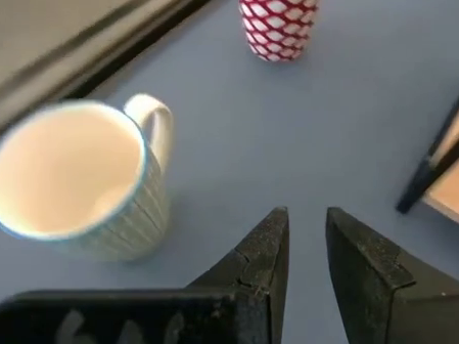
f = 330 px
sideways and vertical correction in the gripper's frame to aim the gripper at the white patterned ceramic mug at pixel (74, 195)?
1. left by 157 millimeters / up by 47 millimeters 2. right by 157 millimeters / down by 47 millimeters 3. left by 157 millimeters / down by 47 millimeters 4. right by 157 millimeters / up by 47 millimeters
3.
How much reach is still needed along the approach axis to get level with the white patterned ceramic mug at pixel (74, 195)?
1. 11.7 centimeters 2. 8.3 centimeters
1.
